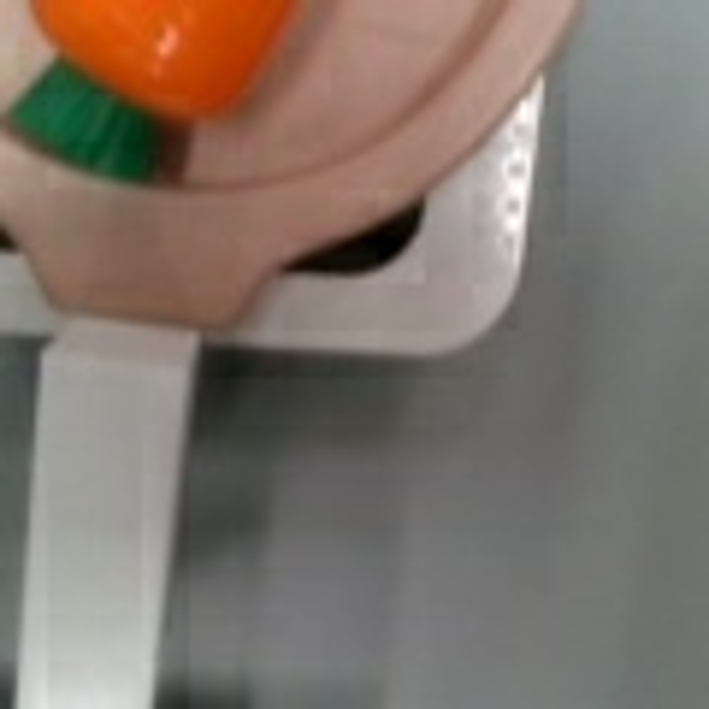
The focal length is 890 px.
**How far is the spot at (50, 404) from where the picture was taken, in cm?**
12.5 cm.

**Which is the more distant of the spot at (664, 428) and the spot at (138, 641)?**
The spot at (664, 428).

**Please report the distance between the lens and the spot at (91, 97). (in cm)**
13.9 cm.

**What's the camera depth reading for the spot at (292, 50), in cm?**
15.0 cm.

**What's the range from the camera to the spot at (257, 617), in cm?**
21.4 cm.

